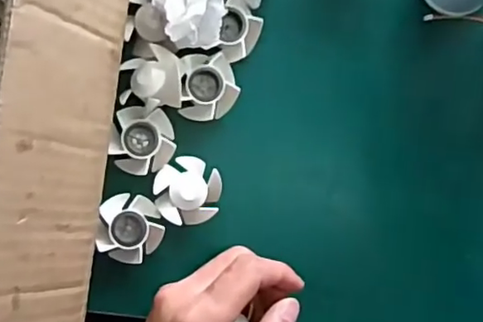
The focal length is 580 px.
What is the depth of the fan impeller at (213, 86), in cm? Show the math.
Endpoints: (205, 54), (205, 122)
Actual size ~ 4.4 cm
Size in the image = 122 - 54 = 68 px
Distance = focal length * actual size / size in the image = 580 * 4.4 / 68 = 37.5 cm
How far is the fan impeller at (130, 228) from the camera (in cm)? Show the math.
Endpoints: (129, 193), (129, 264)
Actual size ~ 4.7 cm
Size in the image = 264 - 193 = 71 px
Distance = focal length * actual size / size in the image = 580 * 4.7 / 71 = 38.4 cm
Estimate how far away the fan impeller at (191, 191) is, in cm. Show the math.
Endpoints: (188, 156), (188, 225)
Actual size ~ 4.6 cm
Size in the image = 225 - 156 = 69 px
Distance = focal length * actual size / size in the image = 580 * 4.6 / 69 = 38.7 cm
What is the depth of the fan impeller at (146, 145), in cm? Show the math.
Endpoints: (141, 106), (141, 176)
Actual size ~ 4.6 cm
Size in the image = 176 - 106 = 70 px
Distance = focal length * actual size / size in the image = 580 * 4.6 / 70 = 38.1 cm
